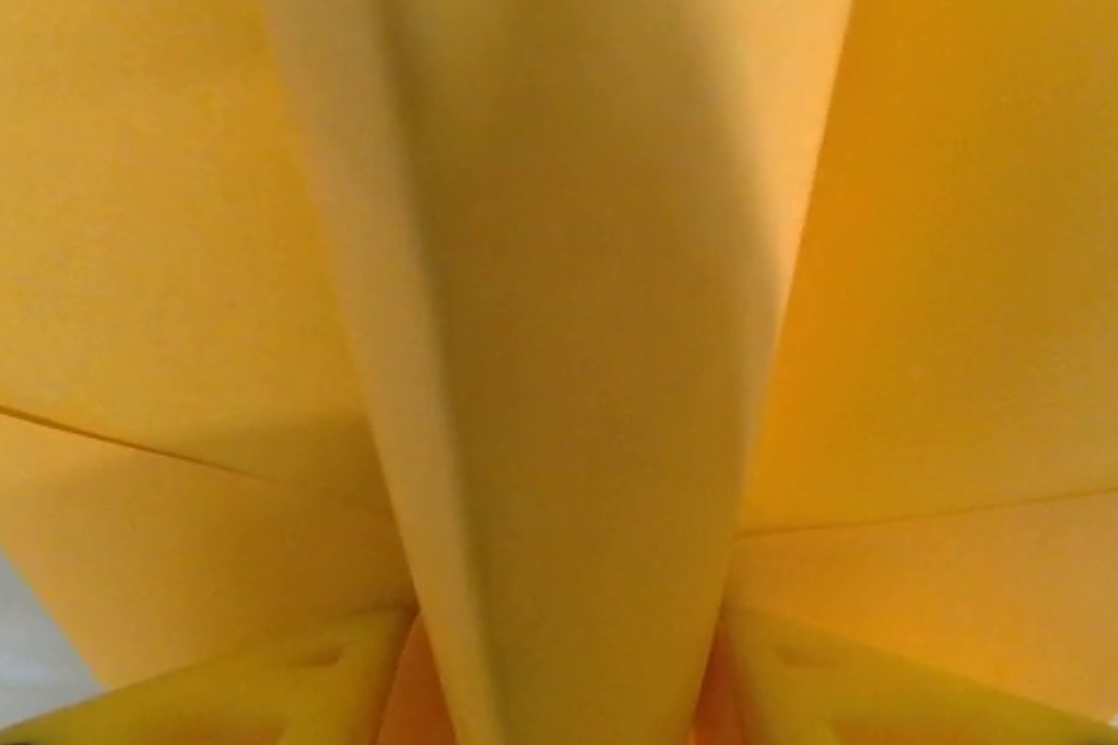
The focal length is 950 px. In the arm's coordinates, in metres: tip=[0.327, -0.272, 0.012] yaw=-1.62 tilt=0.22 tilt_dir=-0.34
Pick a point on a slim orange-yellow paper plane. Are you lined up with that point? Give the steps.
Slim orange-yellow paper plane: pixel (518, 87)
Where the gripper would land: (559, 651)
Gap right in the image ≈ -0.004 m
Gap up in the image ≈ 0.055 m
Image right, in the arm's axes = (cos(yaw), sin(yaw)) = (cos(-1.62), sin(-1.62)) = (-0.049, -0.999)
Image up, in the arm's axes = (-sin(yaw), cos(yaw)) = (0.999, -0.049)
Move = gap right × image right + gap up × image up = -0.004 × (-0.049, -0.999) + 0.055 × (0.999, -0.049) = (0.055, 0.001) m
New position = tip + move = (0.327, -0.272) + (0.055, 0.001) = (0.382, -0.271) m
Distance to move = √(0.055² + 0.001²) = 0.055 m
Lined up (within 0.02 m)? 0.055 ≥ 0.02, so no
